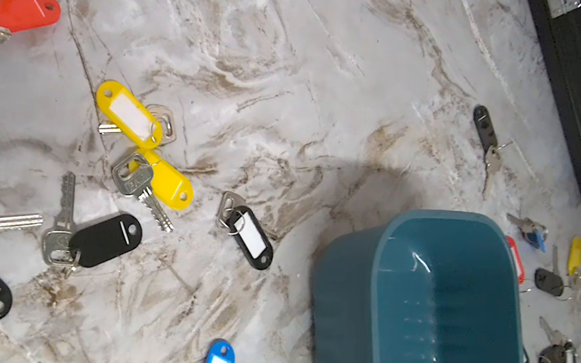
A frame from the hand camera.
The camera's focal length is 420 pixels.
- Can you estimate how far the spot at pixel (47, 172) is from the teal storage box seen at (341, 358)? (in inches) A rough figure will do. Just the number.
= 9
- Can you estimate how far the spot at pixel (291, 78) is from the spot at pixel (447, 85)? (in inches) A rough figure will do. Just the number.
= 8
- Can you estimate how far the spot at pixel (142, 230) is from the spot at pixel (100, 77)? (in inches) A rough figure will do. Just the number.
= 4
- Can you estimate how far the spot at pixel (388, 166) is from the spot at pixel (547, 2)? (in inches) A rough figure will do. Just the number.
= 12
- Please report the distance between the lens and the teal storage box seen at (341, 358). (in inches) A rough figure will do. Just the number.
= 12
